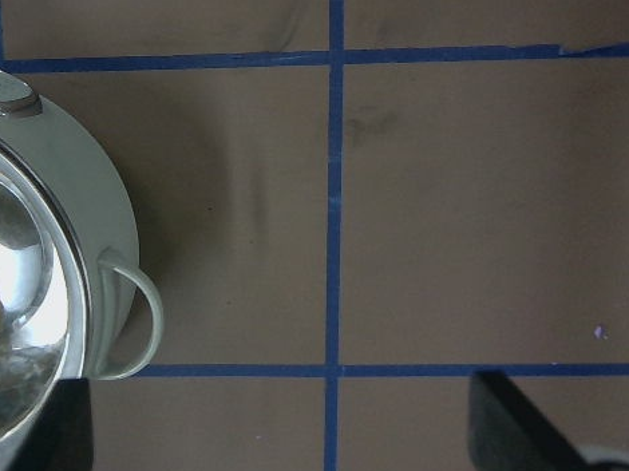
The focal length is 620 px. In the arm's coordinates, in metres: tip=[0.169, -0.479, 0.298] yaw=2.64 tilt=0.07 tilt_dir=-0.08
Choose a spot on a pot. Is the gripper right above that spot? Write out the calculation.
Pot: at (103, 225)
Where the gripper would land: (271, 189)
Gap right in the picture ≈ -0.098 m
Gap up in the picture ≈ -0.004 m
Picture right, in the arm's axes = (cos(yaw), sin(yaw)) = (cos(2.64), sin(2.64)) = (-0.877, 0.481)
Picture up, in the arm's axes = (-sin(yaw), cos(yaw)) = (-0.481, -0.877)
Move = gap right · picture right + gap up · picture up = -0.098 · (-0.877, 0.481) + (-0.004) · (-0.481, -0.877) = (0.088, -0.044) m
Target = tip + move = (0.169, -0.479) + (0.088, -0.044) = (0.257, -0.523) m
Length of the move = √(0.088² + (-0.044)²) = 0.098 m
Lined up (within 0.02 m)? 0.098 ≥ 0.02, so no
